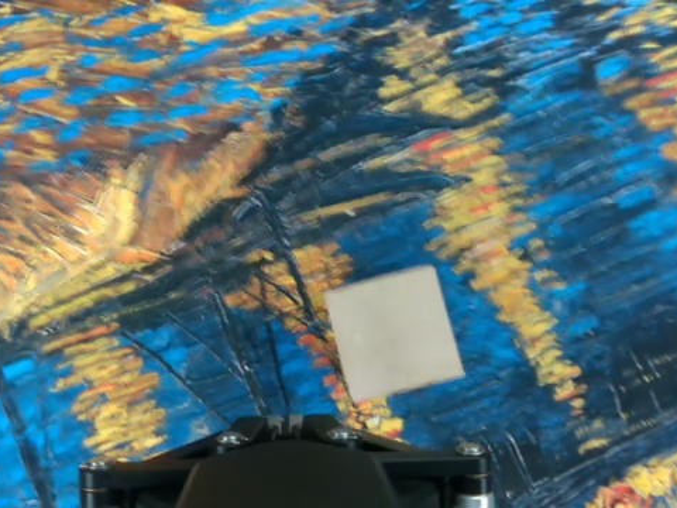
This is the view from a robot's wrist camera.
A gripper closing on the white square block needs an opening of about 0.058 m.
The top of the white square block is 0.058 m above the table.
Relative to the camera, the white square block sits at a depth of 0.329 m.
